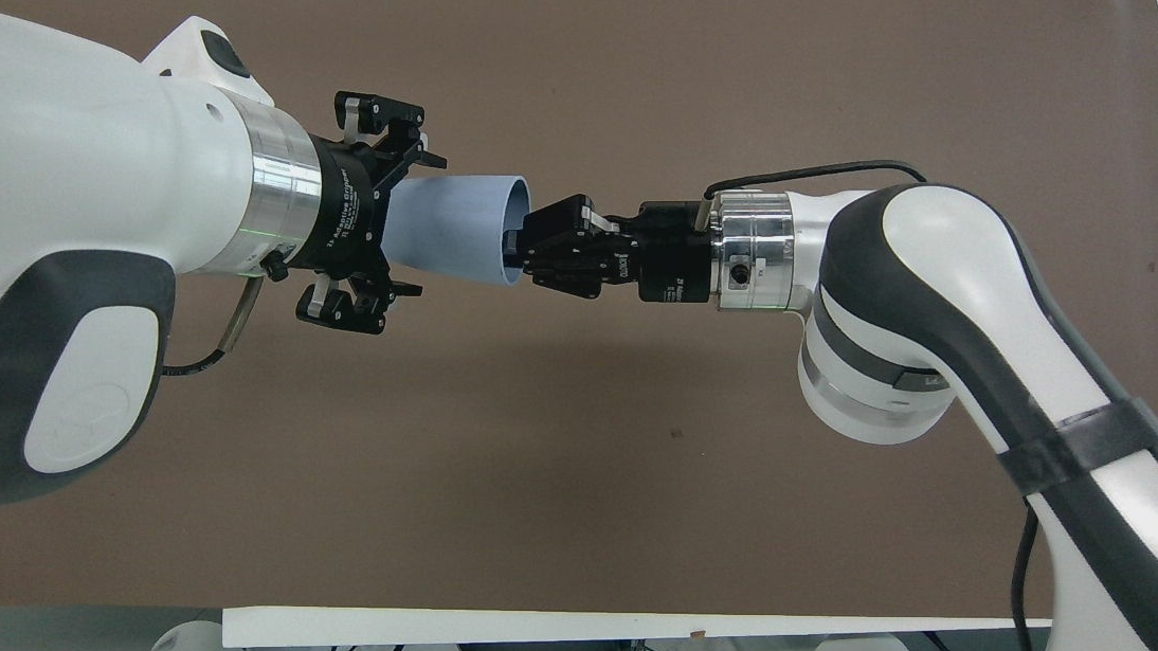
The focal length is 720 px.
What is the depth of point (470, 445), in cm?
83.8
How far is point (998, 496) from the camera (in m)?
0.83
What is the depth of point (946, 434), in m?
0.84
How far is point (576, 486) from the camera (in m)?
0.84
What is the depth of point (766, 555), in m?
0.82
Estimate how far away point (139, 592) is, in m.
0.81
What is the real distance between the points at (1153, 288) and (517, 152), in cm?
76.7
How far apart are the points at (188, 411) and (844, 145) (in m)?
0.83
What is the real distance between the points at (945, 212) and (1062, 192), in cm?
64.4
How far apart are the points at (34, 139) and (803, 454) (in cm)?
80.9
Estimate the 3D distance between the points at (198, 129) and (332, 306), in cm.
15.8
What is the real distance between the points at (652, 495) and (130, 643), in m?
1.37
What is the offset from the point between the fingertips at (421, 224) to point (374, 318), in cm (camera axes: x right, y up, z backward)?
-2.1, -6.4, 5.5
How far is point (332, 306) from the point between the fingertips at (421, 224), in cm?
11.4
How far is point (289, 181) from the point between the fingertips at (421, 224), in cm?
19.3
